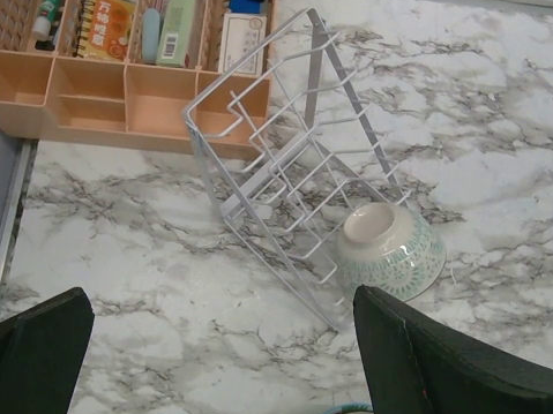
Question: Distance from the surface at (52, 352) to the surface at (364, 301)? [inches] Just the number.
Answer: 3.6

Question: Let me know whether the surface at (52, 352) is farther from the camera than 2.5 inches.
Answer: yes

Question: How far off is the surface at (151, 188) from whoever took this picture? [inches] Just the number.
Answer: 21.7

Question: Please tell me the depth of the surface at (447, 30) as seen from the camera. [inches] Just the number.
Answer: 26.5

